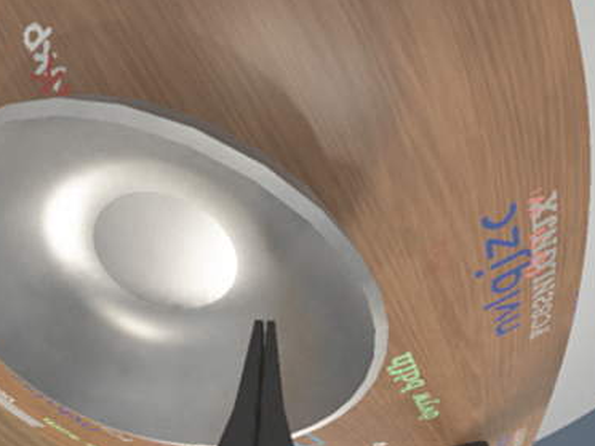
Work out how far the bowl at (147, 266) is from the camera's viewpoint.
[A] 12.2cm [B] 21.8cm

A

Work out how far pixel (573, 159) is from the camera's viewpoint.
[A] 5.4cm [B] 1.4cm [C] 10.6cm [D] 2.8cm

C

Work out how far pixel (402, 408) is from the camera's viewpoint.
[A] 13.4cm [B] 49.0cm [C] 20.6cm [D] 31.8cm

C

Work out how far pixel (365, 165) is from the camera's viewpoint.
[A] 6.6cm [B] 10.6cm

B

Work out how far pixel (267, 115) is from the camera's viewpoint.
[A] 13.7cm [B] 9.6cm [C] 6.8cm [D] 19.5cm

B

Work out how far pixel (325, 256) is from the camera's viewpoint.
[A] 18.0cm [B] 9.3cm [C] 34.6cm [D] 66.8cm

B

